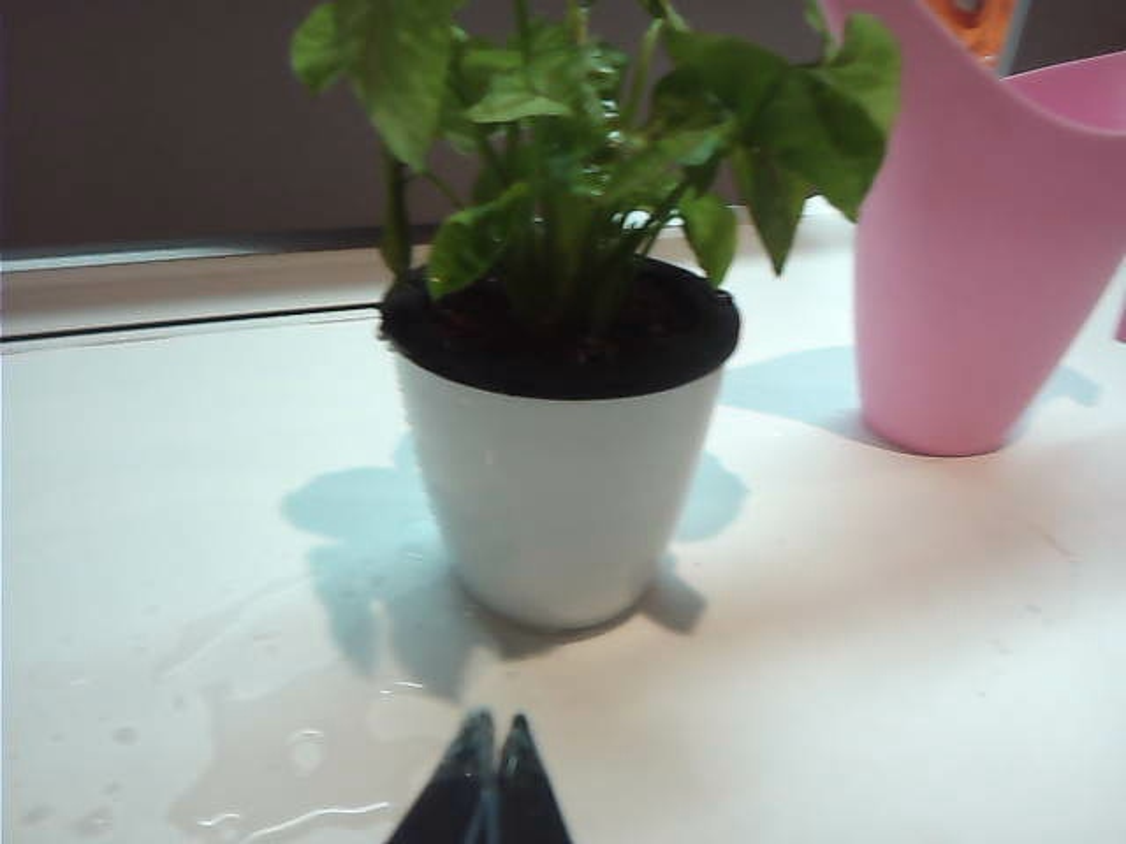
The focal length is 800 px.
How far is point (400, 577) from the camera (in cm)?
35.2
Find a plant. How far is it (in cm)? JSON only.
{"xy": [595, 153], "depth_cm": 21.8}
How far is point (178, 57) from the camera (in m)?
0.586
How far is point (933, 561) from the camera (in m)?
0.379
